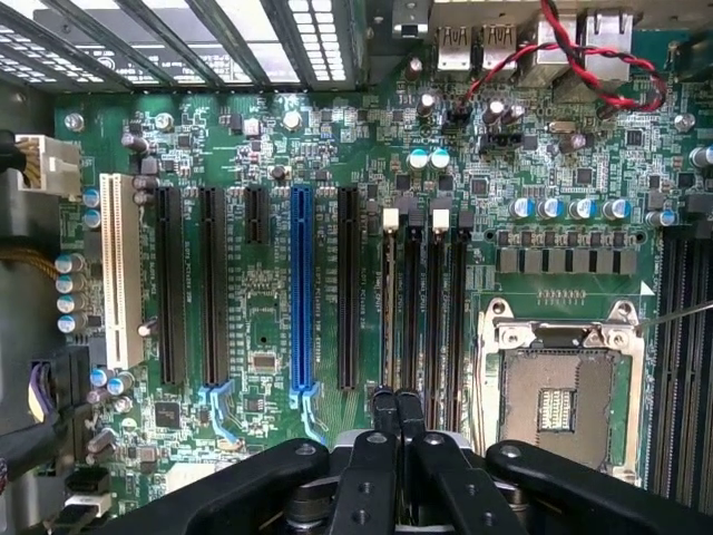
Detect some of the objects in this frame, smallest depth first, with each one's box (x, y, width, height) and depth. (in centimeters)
- white power connector: [16, 134, 65, 63], 18.1 cm
- green computer motherboard: [56, 50, 655, 464], 19.7 cm

